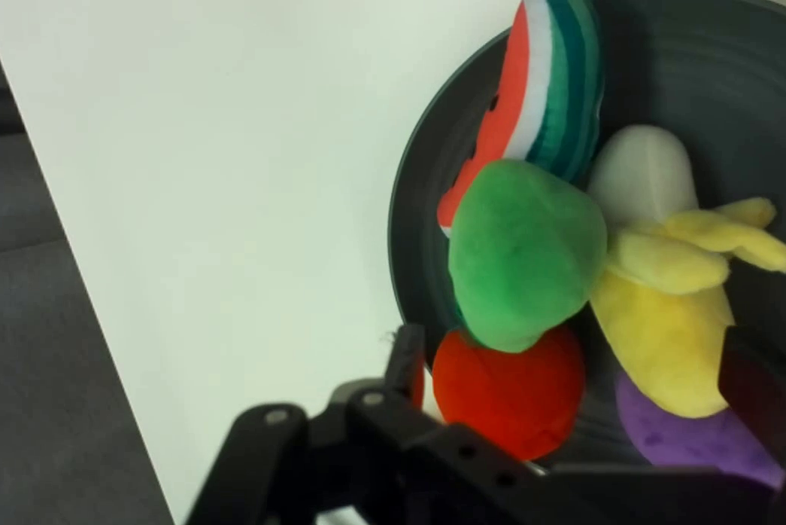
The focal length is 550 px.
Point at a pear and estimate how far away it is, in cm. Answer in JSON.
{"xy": [524, 251], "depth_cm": 19.4}
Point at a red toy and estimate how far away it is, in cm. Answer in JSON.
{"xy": [509, 392], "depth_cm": 26.9}
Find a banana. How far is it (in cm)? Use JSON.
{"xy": [660, 331], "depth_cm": 21.5}
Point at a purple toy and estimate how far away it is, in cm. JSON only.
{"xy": [695, 437], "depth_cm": 24.1}
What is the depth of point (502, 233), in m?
0.197
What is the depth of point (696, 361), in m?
0.210
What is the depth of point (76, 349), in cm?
107.1
